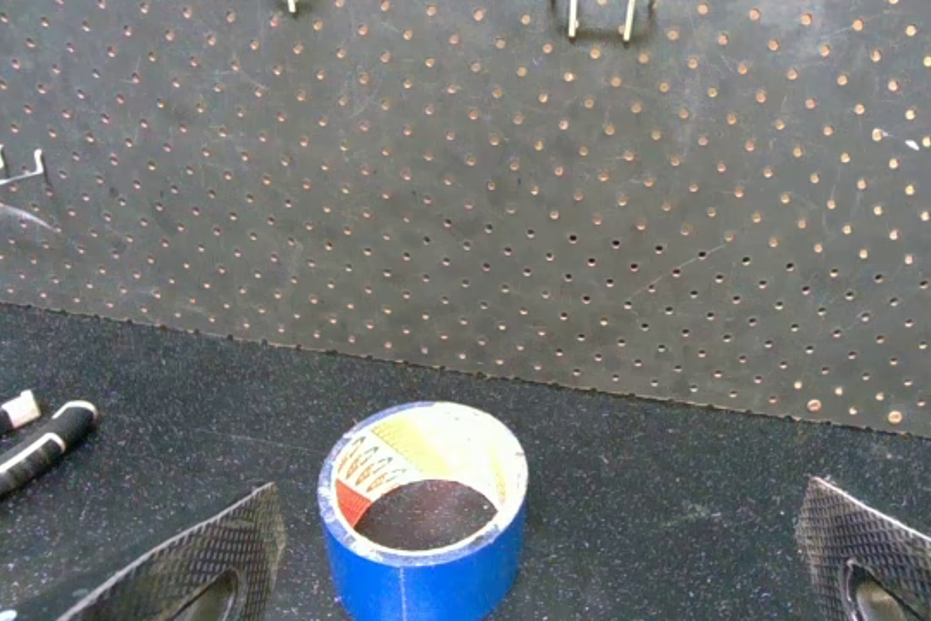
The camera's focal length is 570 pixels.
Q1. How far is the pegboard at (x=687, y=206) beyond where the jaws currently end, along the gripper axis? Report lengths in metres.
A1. The pegboard at (x=687, y=206) is 0.252 m ahead.

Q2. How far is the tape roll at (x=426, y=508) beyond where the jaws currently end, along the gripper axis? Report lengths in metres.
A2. The tape roll at (x=426, y=508) is 0.134 m ahead.

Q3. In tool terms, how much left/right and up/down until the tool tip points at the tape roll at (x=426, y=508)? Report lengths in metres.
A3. Move the gripper 0.063 m left and 0.150 m down.

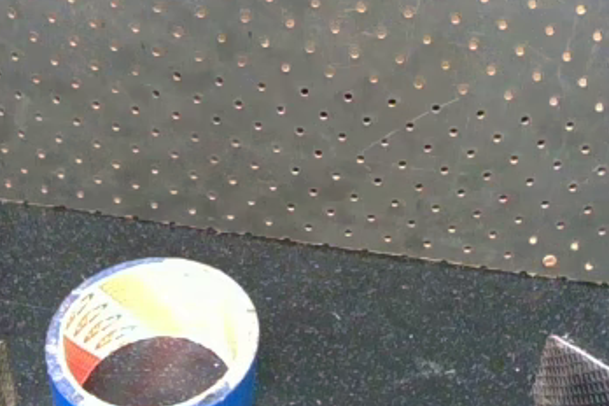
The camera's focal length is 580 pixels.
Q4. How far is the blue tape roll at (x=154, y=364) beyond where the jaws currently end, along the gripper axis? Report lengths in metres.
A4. The blue tape roll at (x=154, y=364) is 0.135 m ahead.

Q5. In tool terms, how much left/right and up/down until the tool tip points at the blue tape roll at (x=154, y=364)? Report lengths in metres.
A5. Move the gripper 0.065 m left and 0.150 m down.

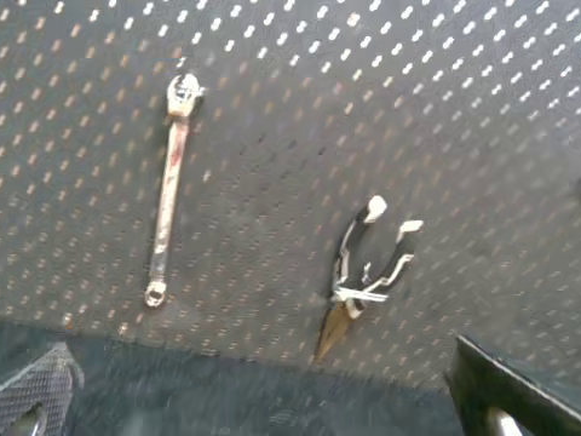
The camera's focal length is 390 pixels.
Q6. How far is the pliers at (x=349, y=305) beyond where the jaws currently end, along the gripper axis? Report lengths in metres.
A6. The pliers at (x=349, y=305) are 0.204 m ahead.

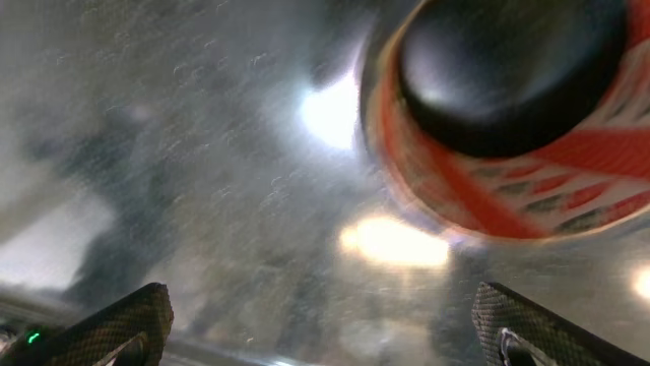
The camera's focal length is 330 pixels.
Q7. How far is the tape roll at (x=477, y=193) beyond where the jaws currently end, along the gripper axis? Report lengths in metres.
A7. The tape roll at (x=477, y=193) is 0.032 m ahead.

